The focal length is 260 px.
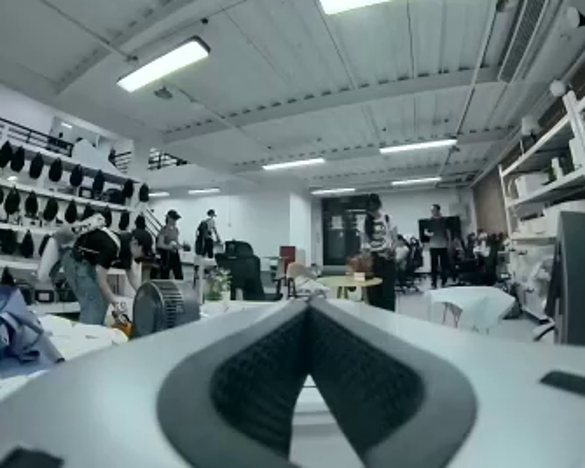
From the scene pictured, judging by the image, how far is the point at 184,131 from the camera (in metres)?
4.02

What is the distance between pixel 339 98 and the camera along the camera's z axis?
2921 mm

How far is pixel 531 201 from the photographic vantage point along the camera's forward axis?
8.456 feet

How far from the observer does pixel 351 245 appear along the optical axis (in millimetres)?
5136

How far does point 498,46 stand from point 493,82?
1.488 ft

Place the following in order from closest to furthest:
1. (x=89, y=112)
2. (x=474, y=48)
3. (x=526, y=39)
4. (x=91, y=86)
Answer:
(x=526, y=39)
(x=474, y=48)
(x=91, y=86)
(x=89, y=112)

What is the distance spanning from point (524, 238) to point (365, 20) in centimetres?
299.9

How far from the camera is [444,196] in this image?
4863mm

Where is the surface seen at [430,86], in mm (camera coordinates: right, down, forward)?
(1595, -1630, 2466)

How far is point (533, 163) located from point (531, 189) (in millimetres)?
426

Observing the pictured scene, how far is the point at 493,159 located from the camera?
13.750 feet

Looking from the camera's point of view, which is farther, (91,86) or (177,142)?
(177,142)

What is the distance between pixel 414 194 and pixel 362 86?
3.01 meters

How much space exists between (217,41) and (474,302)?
9.914 feet

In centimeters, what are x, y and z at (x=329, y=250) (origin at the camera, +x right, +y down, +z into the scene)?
(72.2, 34.0, 527.1)

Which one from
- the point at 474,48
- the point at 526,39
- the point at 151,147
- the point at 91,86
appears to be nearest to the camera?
the point at 526,39

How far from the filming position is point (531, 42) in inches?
55.29

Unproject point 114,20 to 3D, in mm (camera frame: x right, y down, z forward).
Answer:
(-1668, -1821, 1621)

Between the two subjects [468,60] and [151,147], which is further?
[151,147]

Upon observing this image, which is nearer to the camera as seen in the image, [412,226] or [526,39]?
[526,39]

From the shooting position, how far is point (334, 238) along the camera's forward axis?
17.194 feet

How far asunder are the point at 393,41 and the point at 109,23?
274.2 cm

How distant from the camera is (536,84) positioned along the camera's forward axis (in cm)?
231.2
